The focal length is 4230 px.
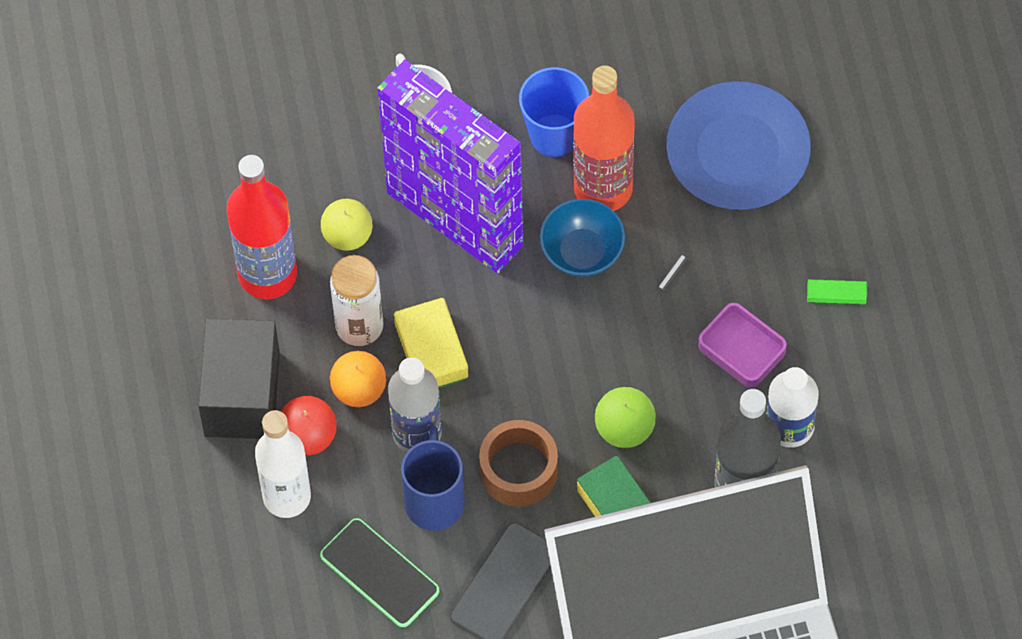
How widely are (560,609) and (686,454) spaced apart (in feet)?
0.982

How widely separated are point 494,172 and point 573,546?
46.8 centimetres

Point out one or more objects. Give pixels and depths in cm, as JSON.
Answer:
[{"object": "bottle", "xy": [793, 406], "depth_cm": 521.9}, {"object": "mug", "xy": [433, 484], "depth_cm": 529.8}]

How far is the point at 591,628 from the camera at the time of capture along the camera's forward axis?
5162 millimetres

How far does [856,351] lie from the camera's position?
17.623ft

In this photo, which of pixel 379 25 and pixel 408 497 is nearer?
pixel 408 497

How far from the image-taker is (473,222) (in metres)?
5.341

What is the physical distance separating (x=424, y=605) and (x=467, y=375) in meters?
0.313

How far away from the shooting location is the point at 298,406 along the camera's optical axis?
527.7 cm

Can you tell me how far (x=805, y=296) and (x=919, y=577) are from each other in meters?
0.407

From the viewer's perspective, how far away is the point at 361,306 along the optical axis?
17.296 ft

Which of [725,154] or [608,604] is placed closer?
[608,604]

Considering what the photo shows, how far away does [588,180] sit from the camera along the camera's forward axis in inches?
212.10

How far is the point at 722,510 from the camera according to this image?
16.786ft

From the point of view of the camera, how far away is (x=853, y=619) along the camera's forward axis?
17.123 feet

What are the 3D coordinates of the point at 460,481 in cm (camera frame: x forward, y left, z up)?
(519.2, 6.2, -19.9)

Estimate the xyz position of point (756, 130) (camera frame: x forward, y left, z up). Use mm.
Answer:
(5501, -319, 246)
